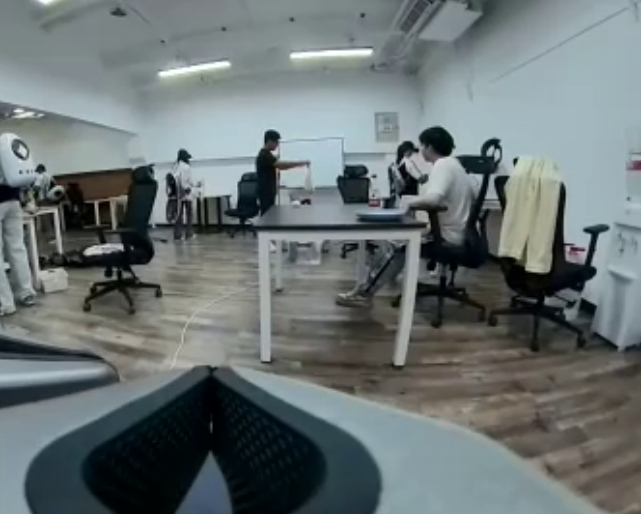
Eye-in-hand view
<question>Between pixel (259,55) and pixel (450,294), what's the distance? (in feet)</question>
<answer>15.0</answer>
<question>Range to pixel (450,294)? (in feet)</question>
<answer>7.2</answer>
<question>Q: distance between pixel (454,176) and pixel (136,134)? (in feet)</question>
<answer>17.7</answer>
